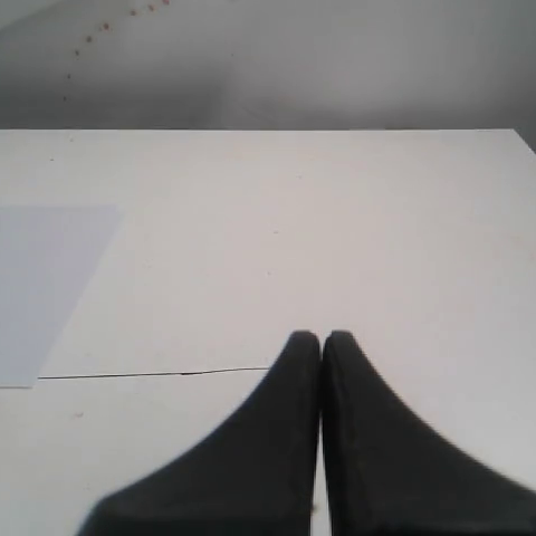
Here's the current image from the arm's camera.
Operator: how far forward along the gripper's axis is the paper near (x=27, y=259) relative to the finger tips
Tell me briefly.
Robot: 0.314 m ahead.
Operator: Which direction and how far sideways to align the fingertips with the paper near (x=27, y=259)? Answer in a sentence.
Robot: I'd say 0.226 m left.
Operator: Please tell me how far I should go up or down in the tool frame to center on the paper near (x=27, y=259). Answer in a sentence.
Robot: The gripper should go 0.094 m down.
